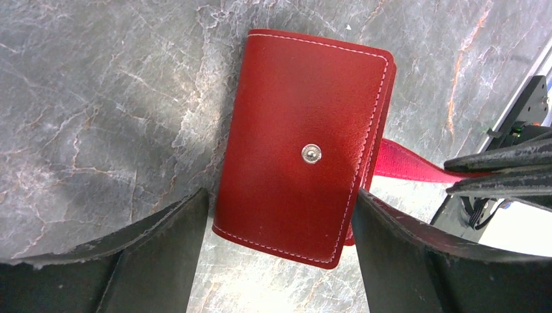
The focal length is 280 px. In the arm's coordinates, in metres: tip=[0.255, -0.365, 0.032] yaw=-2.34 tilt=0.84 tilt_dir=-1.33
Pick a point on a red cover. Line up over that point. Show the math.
Red cover: at (315, 87)
Going straight down, the gripper lands at: (276, 192)
Gap right in the picture ≈ 0.009 m
Gap up in the picture ≈ 0.054 m
Picture right, in the arm's axes = (cos(yaw), sin(yaw)) = (cos(-2.34), sin(-2.34)) = (-0.696, -0.718)
Picture up, in the arm's axes = (-sin(yaw), cos(yaw)) = (0.718, -0.696)
Move = gap right × picture right + gap up × picture up = 0.009 × (-0.696, -0.718) + 0.054 × (0.718, -0.696) = (0.033, -0.044) m
Goal = tip + move = (0.255, -0.365) + (0.033, -0.044) = (0.288, -0.409) m
Distance to move = √(0.033² + (-0.044)²) = 0.055 m
Lined up before the move (within 0.02 m)? 0.055 ≥ 0.02, so no
